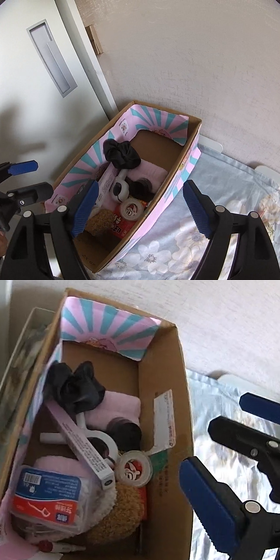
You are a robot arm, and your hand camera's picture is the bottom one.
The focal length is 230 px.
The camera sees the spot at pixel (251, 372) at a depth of 47.4 centimetres.
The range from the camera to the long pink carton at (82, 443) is 23.2 centimetres.
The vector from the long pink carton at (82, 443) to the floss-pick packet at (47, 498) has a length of 6.8 centimetres.
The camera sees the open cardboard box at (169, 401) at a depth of 28.3 centimetres.
